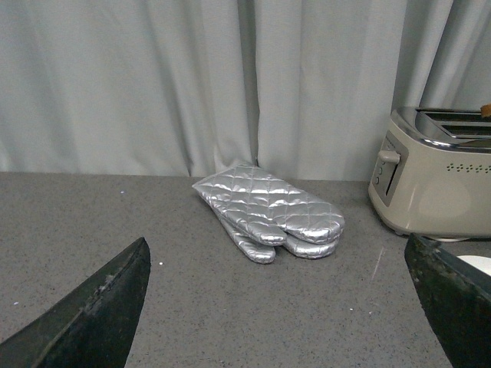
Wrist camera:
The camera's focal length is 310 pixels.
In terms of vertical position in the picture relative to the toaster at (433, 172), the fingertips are further down.
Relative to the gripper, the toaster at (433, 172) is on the right.
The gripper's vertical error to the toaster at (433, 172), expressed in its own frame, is 13.8 cm down.
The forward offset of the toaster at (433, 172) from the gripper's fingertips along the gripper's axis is 32.1 cm.
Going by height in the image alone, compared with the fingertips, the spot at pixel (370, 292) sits lower.
